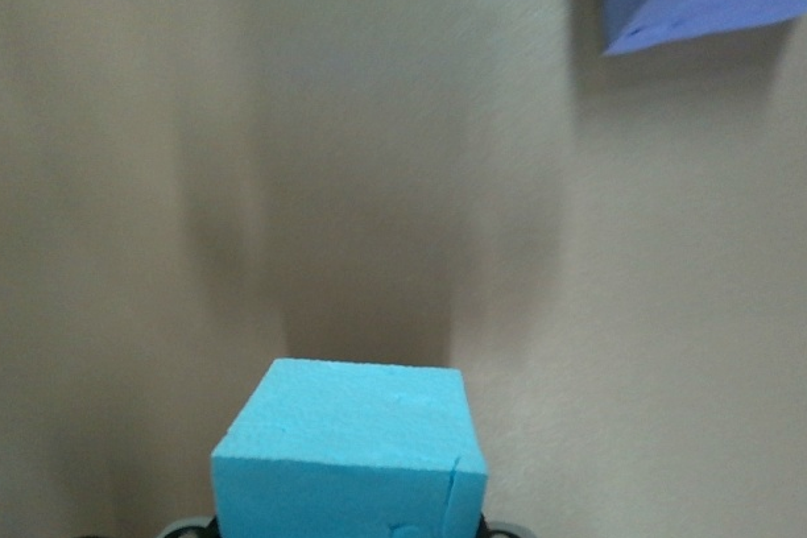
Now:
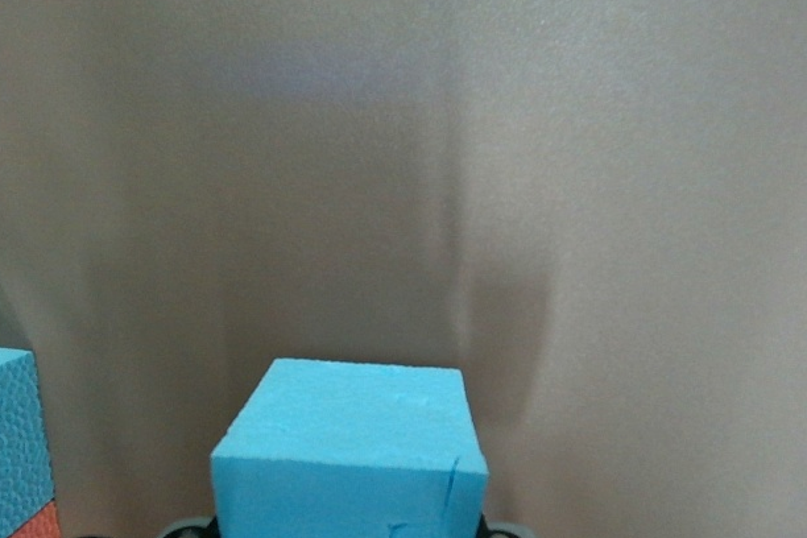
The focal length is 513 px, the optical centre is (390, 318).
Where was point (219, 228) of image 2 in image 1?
[100, 433]
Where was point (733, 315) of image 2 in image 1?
hidden
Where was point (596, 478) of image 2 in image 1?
out of view
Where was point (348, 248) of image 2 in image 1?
[181, 449]
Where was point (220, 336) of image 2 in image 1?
[106, 501]
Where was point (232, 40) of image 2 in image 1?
[100, 322]
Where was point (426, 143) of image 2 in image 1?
[222, 386]
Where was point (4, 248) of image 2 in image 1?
out of view
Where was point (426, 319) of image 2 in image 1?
hidden
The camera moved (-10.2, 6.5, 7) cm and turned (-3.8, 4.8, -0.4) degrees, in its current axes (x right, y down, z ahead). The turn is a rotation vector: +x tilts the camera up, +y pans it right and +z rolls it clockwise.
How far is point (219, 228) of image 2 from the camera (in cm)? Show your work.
Match in image 1: (100, 433)
Lens distortion: small
With the camera's turn undone = (100, 433) rotated by (3.8, -4.8, 0.4) degrees = (44, 401)
Parallax in x = 44 - 219 = -175 px
Pixels from centre = 44 - 390 = -346 px
Depth = (focal length * move right - pixels from centre * move ahead) / parallax = (513 * (-10.2) - (-346) * 7) / (-175) = (-5232.6 - (-2422)) / (-175) = -2810.6 / (-175) = 16.1 cm
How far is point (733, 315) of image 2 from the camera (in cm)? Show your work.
Match in image 1: hidden, so can't triangulate
Estimated depth ~ 15.4 cm
